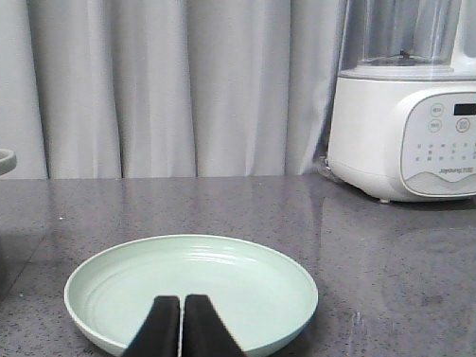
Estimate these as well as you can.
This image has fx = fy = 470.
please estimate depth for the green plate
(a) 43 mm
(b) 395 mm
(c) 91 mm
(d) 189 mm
(b) 395 mm
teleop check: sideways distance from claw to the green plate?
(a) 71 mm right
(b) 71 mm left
(a) 71 mm right
